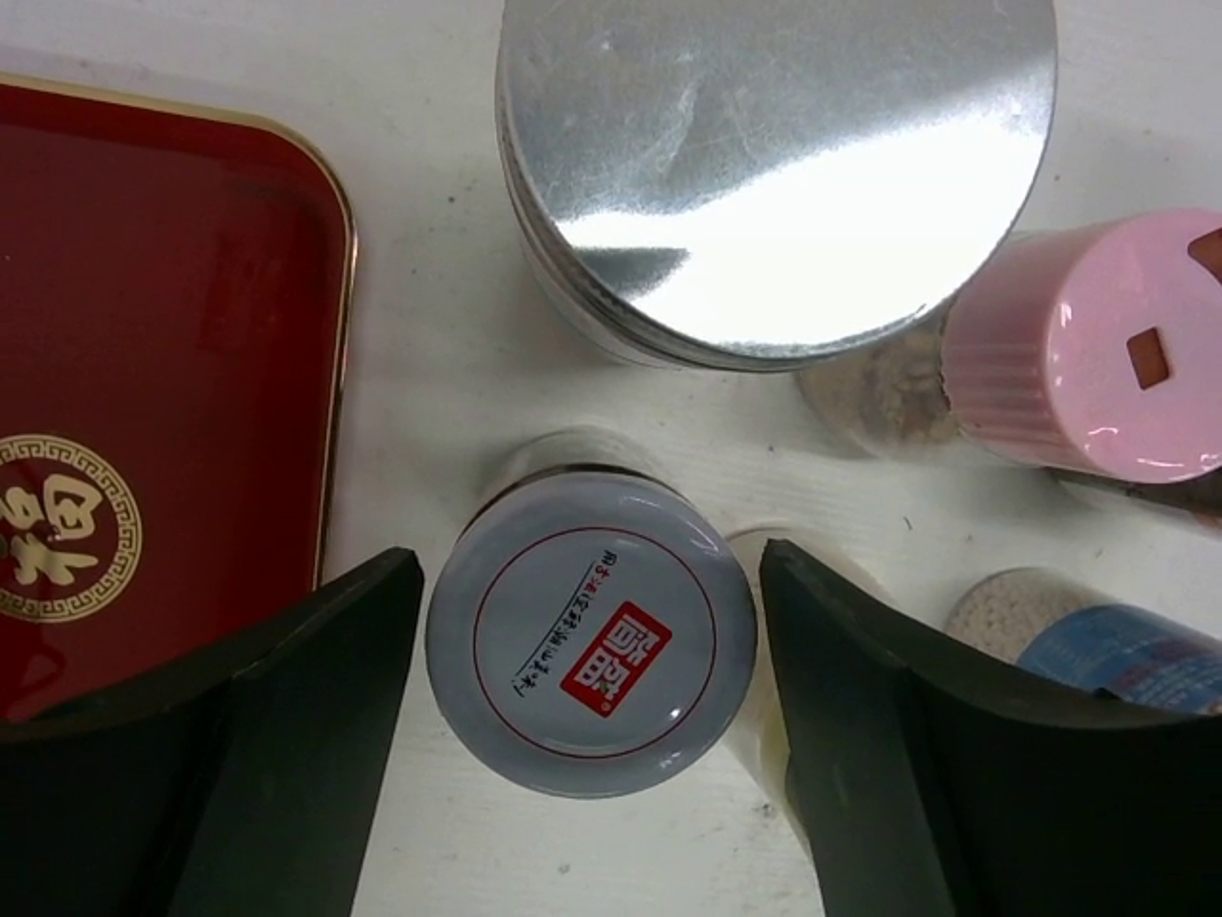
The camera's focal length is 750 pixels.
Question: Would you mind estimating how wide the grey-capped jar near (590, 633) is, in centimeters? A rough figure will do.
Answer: 6 centimeters.

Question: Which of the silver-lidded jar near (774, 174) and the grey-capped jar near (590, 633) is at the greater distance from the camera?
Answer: The grey-capped jar.

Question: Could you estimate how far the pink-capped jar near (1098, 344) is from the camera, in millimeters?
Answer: 124 millimeters.

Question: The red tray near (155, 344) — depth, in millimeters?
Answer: 211 millimeters.

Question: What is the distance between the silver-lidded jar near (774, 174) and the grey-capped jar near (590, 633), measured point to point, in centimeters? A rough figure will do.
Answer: 9 centimeters.

